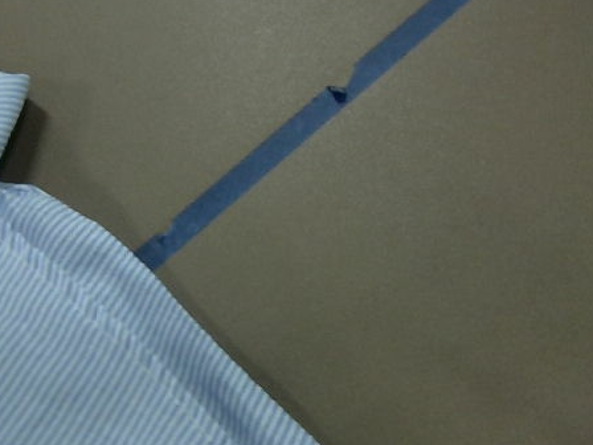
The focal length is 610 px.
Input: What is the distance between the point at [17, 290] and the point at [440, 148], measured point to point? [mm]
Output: 133 millimeters or so.
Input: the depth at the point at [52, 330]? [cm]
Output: Maybe 17.4 centimeters.
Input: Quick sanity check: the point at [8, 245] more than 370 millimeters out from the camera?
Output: No
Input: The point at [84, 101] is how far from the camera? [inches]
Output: 8.8 inches or so.
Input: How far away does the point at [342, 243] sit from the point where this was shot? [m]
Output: The camera is 0.183 meters from the point at [342, 243].
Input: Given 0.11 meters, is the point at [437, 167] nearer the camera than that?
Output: No
